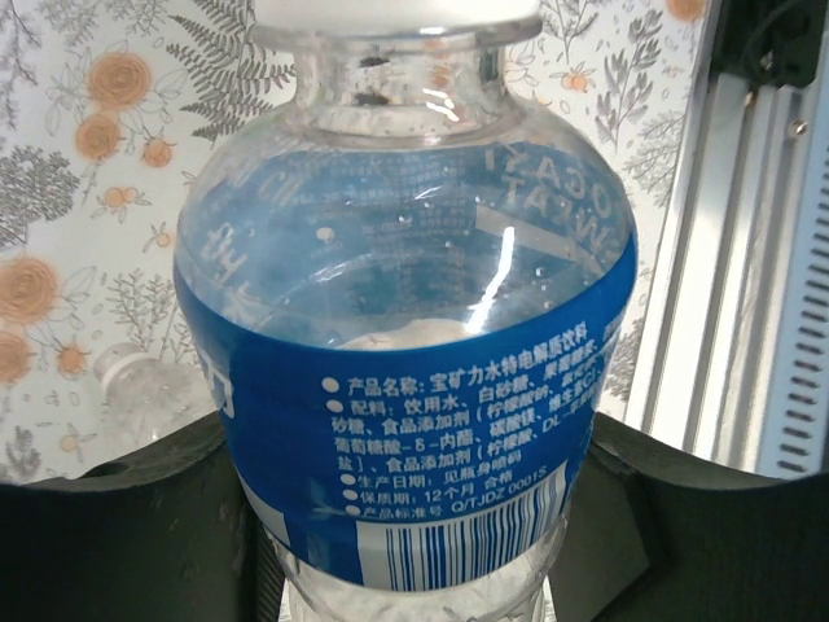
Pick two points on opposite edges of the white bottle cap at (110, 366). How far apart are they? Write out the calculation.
Actual size ≈ 2.6 cm
Edges: (96, 377), (137, 347)
Size in the image = √((137 - 96)² + (377 - 347)²) = 51 px
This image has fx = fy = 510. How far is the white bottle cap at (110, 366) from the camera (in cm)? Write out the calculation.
Distance = focal length × actual size / size in the image = 510 × 2.6 / 51 = 26.0 cm
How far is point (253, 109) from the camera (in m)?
0.331
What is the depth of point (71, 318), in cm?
30.7
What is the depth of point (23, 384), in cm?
30.0
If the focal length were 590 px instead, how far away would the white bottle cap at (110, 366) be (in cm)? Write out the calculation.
Distance = focal length × actual size / size in the image = 590 × 2.6 / 51 = 30.1 cm
